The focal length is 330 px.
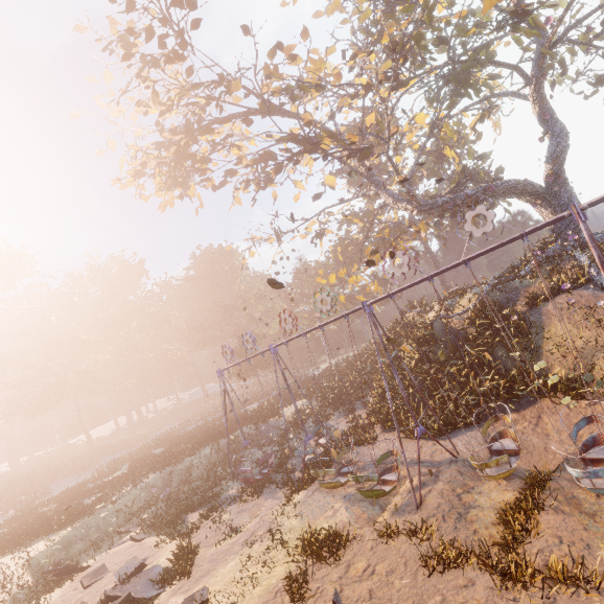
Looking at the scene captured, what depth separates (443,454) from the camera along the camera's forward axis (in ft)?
40.3

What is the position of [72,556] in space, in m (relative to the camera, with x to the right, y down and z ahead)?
(-11.73, 13.06, 17.13)

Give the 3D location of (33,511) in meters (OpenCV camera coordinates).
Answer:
(-23.23, 18.24, 29.20)

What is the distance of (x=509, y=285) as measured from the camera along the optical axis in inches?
701

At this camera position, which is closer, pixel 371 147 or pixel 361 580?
pixel 361 580

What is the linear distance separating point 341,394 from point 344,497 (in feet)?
49.0

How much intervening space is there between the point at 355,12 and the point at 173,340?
66.3 metres

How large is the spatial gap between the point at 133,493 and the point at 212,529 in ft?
36.3

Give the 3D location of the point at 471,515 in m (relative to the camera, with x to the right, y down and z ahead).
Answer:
(4.61, 5.81, 8.82)

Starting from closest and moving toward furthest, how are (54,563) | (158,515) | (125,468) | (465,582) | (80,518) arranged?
(465,582), (54,563), (158,515), (80,518), (125,468)

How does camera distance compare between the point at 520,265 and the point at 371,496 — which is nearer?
the point at 371,496

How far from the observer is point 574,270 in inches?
652

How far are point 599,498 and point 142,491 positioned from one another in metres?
24.4

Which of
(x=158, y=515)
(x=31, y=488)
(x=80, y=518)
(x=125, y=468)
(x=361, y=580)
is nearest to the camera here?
(x=361, y=580)

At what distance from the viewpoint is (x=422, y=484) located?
11.2 meters

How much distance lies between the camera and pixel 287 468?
17.3 m

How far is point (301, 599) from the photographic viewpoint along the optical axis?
789 cm

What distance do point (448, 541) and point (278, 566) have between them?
488 cm

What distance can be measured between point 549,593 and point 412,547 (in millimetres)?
3066

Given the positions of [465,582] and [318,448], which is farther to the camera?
[318,448]

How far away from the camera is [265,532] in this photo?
38.4 feet

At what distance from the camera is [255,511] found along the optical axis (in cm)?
1481

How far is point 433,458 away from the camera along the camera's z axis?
40.8 feet
